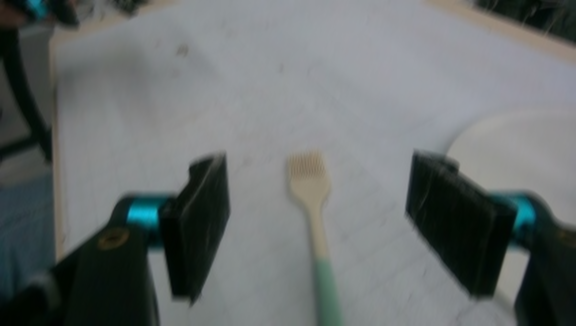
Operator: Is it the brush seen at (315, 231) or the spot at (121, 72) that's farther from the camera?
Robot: the spot at (121, 72)
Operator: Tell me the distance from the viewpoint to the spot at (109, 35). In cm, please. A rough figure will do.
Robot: 47 centimetres
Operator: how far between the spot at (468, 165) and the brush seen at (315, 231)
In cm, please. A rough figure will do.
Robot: 13 centimetres
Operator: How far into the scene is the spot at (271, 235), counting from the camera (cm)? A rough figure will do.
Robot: 22 centimetres
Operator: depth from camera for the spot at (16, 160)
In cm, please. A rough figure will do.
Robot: 124 centimetres
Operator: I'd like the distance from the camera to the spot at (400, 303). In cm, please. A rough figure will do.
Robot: 18 centimetres
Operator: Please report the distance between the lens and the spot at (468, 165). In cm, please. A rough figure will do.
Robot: 23 centimetres
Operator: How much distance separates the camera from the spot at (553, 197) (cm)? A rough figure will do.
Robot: 20 centimetres
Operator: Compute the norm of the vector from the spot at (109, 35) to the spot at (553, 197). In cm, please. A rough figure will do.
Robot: 59 centimetres
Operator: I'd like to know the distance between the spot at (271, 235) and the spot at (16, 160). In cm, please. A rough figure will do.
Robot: 152 centimetres
